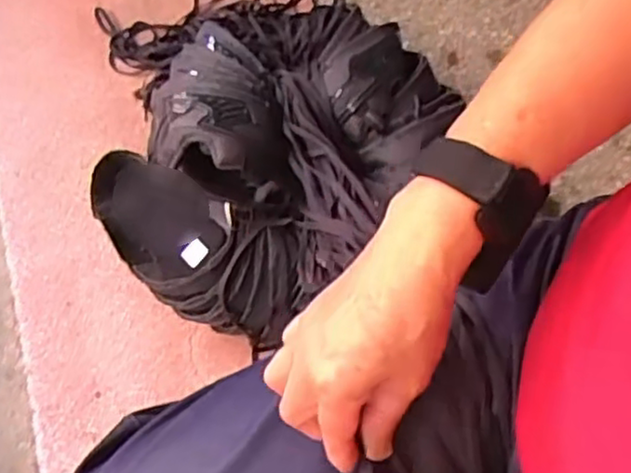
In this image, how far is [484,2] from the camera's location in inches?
41.41

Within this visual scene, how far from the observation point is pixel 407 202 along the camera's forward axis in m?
0.333

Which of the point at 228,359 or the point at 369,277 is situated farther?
the point at 228,359

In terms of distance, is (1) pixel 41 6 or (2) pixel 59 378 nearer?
(2) pixel 59 378

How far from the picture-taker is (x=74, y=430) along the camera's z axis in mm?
834

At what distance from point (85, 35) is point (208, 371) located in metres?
0.528

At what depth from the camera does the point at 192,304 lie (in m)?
0.771

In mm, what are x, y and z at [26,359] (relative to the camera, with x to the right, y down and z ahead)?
(-363, 155, 866)

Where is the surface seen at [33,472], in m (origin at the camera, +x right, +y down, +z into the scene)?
(-0.337, 0.282, 0.823)

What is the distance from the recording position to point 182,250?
2.682 ft

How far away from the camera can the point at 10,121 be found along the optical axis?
98.2 centimetres

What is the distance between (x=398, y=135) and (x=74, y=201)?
0.456 metres

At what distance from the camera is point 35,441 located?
83.4 cm

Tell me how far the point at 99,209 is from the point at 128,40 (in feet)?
0.951

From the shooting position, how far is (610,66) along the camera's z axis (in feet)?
0.976

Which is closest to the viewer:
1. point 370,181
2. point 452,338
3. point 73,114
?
point 452,338

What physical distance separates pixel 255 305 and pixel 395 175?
0.683ft

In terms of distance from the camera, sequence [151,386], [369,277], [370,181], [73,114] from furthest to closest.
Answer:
1. [73,114]
2. [151,386]
3. [370,181]
4. [369,277]

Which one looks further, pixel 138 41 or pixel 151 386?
pixel 138 41

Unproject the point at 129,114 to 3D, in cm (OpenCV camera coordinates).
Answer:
(-26.5, -17.3, 98.5)

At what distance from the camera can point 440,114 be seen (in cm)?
77.0

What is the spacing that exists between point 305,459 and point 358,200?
33.4cm

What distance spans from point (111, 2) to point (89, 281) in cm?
42.8
